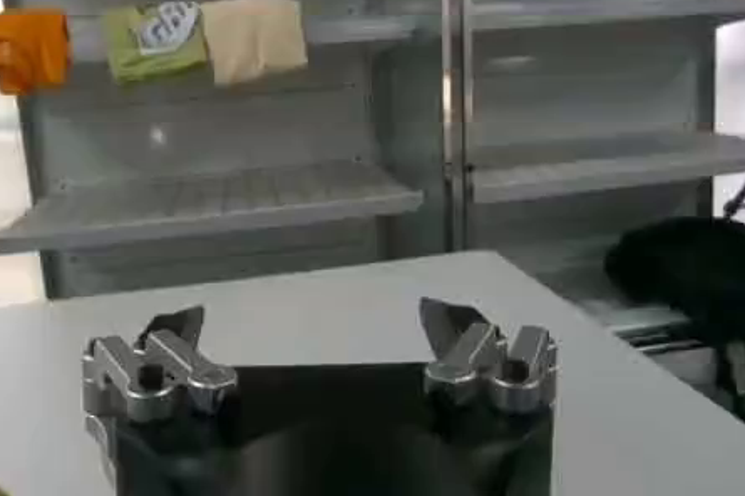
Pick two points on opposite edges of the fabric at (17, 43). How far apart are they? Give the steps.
Actual size ~ 15.5 cm
Edge pixels: (17, 10), (17, 94)
Apparent size = 94 - 10 = 84 px
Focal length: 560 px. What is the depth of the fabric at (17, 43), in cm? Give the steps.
Depth = focal length * actual size / apparent size = 560 * 15.5 / 84 = 103.3 cm
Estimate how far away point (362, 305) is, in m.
0.535
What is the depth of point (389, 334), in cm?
47.8
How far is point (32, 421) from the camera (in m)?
0.390
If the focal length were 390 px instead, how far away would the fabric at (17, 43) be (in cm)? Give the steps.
Depth = focal length * actual size / apparent size = 390 * 15.5 / 84 = 72.0 cm
